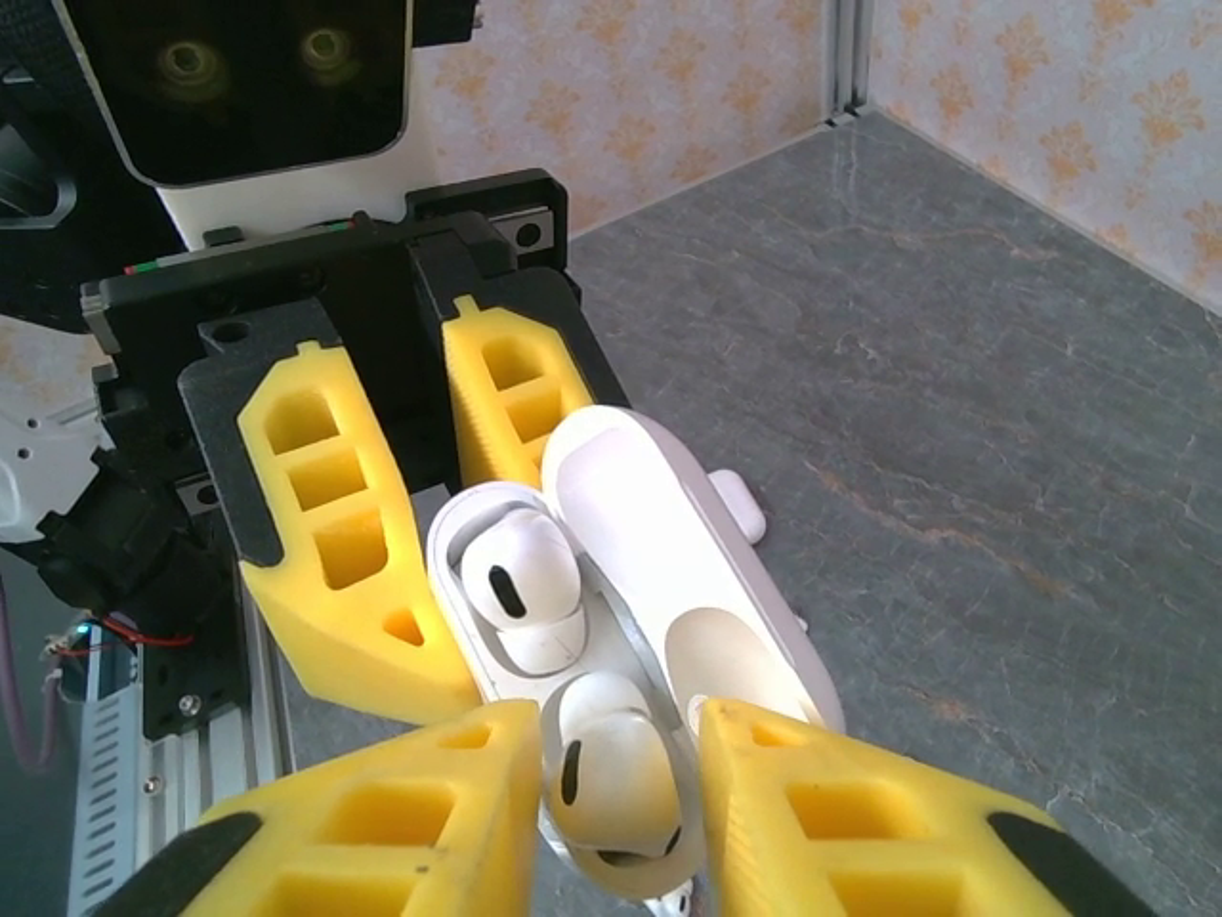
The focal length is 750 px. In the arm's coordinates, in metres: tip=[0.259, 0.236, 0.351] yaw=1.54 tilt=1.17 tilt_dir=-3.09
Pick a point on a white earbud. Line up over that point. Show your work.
White earbud: pixel (520, 574)
Where the gripper would land: (626, 742)
Gap right in the image ≈ -0.012 m
Gap up in the image ≈ 0.018 m
Image right, in the arm's axes = (cos(yaw), sin(yaw)) = (cos(1.54), sin(1.54)) = (0.031, 1.000)
Image up, in the arm's axes = (-sin(yaw), cos(yaw)) = (-1.000, 0.031)
Move = gap right × image right + gap up × image up = -0.012 × (0.031, 1.000) + 0.018 × (-1.000, 0.031) = (-0.018, -0.011) m
New position = tip + move = (0.259, 0.236) + (-0.018, -0.011) = (0.241, 0.225) m
Length of the move = √((-0.018)² + (-0.011)²) = 0.021 m
Already lined up (within 0.02 m)? 0.021 ≥ 0.02, so no
